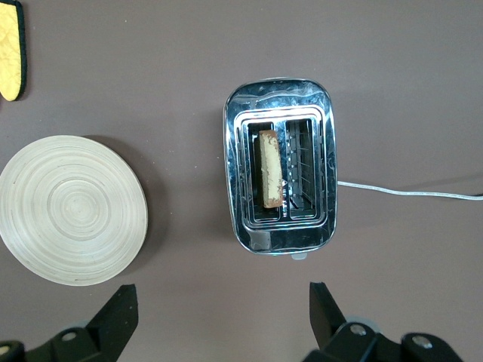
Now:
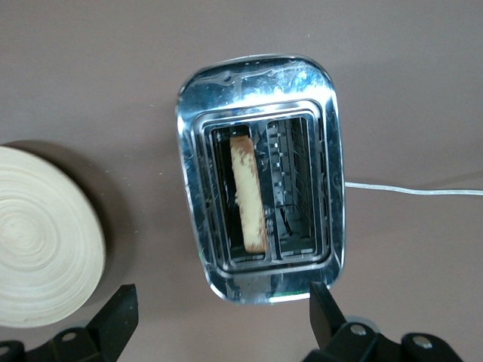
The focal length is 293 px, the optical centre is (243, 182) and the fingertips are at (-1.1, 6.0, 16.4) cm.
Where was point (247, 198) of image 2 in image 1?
[272, 164]
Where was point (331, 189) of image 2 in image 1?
[327, 169]
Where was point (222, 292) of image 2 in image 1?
[246, 244]
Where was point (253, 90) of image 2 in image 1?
[277, 99]
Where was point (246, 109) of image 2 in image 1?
[272, 111]
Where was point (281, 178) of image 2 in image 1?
[291, 169]
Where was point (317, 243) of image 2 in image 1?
[316, 209]
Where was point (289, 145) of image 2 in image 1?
[297, 145]
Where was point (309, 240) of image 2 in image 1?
[311, 210]
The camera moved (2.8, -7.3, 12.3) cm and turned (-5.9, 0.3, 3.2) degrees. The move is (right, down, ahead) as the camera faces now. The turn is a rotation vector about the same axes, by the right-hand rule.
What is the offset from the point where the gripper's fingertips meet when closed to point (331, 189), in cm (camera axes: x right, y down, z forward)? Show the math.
Match in image 1: (327, 169)
Lens distortion: small
With the camera's turn undone = (327, 169) rotated by (5.9, -0.3, -3.2) degrees = (325, 134)
Disparity in y = 134 − 189 = -55 px
Pixels from centre = 134 − 182 = -48 px
Depth = (focal length × move down − pixels from centre × move ahead) ÷ disparity = (293 × (-7.3) − (-48) × 12.3) ÷ (-55) = (-2138.9 − (-590.4)) ÷ (-55) = -1548.5 ÷ (-55) = 28.2 cm
Right of the camera = (x − centre x) × depth ÷ focal length = (331 − 243) × 28.2 ÷ 293 = 8.5 cm
Down from the camera = (y − centre y) × depth ÷ focal length = (189 − 182) × 28.2 ÷ 293 = 0.7 cm
Offset = (right, down, depth) − fingertips = (8.5, 0.7, 28.2) − (-1.1, 6.0, 16.4) = (9.6, -5.3, 11.8) cm
Is that point where the fingertips would close? no
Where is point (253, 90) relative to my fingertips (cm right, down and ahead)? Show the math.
Match in image 1: (277, 99)
Lens distortion: small
With the camera's turn undone = (277, 99) rotated by (5.9, -0.3, -3.2) degrees = (271, 64)
Disparity in y = 64 − 90 = -26 px
Pixels from centre = 64 − 182 = -118 px
Depth = (focal length × move down − pixels from centre × move ahead) ÷ disparity = (293 × (-7.3) − (-118) × 12.3) ÷ (-26) = (-2138.9 − (-1451.4)) ÷ (-26) = -687.5 ÷ (-26) = 26.4 cm
Right of the camera = (x − centre x) × depth ÷ focal length = (253 − 243) × 26.4 ÷ 293 = 0.9 cm
Down from the camera = (y − centre y) × depth ÷ focal length = (90 − 182) × 26.4 ÷ 293 = -8.3 cm
Offset = (right, down, depth) − fingertips = (0.9, -8.3, 26.4) − (-1.1, 6.0, 16.4) = (2.0, -14.3, 10.0) cm
Is that point where the fingertips would close? no
